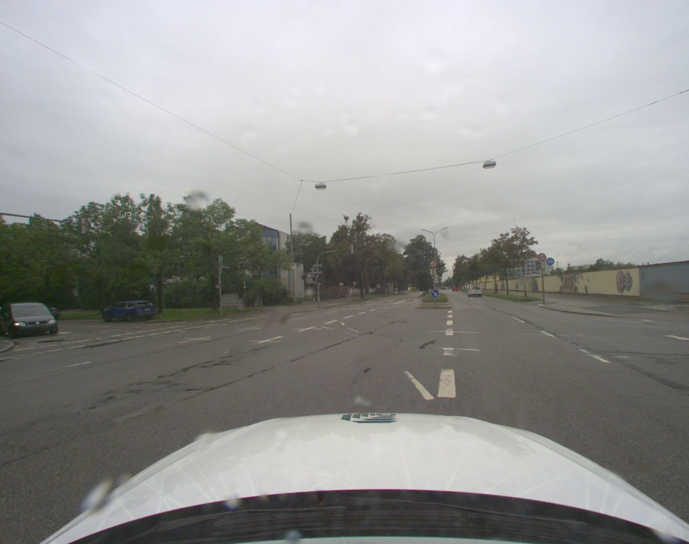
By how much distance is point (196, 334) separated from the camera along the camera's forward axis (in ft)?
49.5

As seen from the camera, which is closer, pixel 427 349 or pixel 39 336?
pixel 427 349

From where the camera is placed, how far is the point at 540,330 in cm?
1078

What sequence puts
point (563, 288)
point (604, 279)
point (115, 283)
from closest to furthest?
point (604, 279)
point (563, 288)
point (115, 283)

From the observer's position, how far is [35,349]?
13.0 m

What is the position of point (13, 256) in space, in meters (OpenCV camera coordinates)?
(-34.96, -1.52, 37.88)

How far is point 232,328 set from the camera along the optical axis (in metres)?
16.6

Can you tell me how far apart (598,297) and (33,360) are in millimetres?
33734

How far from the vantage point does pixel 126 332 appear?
1861 centimetres

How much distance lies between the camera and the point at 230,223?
29494 millimetres

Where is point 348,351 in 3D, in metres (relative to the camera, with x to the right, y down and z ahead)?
(0.12, 1.95, 8.20)

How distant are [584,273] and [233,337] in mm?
33262

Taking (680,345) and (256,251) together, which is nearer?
(680,345)

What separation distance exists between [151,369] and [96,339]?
10939 millimetres

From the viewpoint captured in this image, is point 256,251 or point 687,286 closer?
point 687,286

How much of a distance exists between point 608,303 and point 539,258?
5579 millimetres

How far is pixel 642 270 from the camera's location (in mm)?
21834

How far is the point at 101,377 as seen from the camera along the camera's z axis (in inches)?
278

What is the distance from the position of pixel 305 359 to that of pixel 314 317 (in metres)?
13.8

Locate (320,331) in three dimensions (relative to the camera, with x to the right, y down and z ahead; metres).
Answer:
(-0.89, 2.29, 13.05)

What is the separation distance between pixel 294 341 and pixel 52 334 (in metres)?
16.9

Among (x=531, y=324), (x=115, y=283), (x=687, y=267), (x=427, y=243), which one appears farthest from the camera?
(x=427, y=243)

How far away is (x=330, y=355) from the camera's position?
7.79 m
